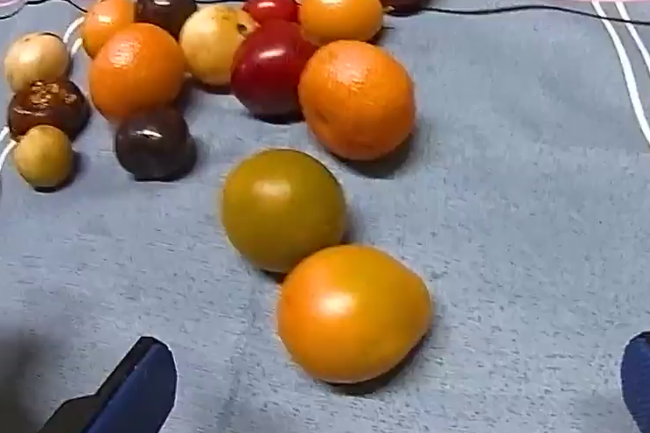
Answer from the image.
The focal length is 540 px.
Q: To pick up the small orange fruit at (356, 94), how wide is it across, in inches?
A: 1.7 in
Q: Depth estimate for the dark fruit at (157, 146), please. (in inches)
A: 7.5 in
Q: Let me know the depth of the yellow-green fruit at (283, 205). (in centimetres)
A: 15.3 cm
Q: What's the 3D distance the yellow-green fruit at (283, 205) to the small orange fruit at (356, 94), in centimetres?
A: 4.8 cm
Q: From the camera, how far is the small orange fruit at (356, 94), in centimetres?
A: 17.9 cm
